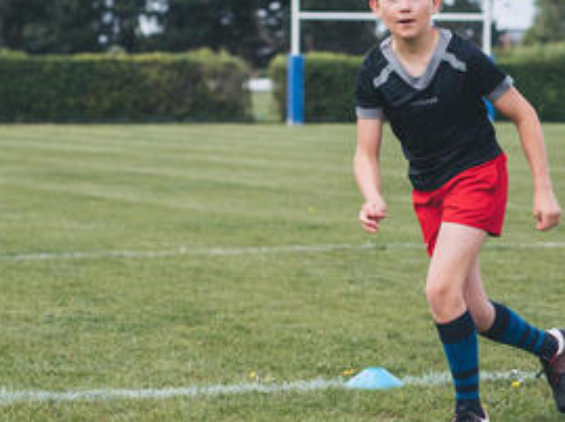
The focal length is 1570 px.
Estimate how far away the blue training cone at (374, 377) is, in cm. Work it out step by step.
Edges: (345, 384), (403, 383)
Physical size ≈ 23.6 cm
Size in the image = √((403 - 345)² + (384 - 383)²) = 58 px
Distance = focal length · physical size / size in the image = 1570 · 23.6 / 58 = 638.8 cm
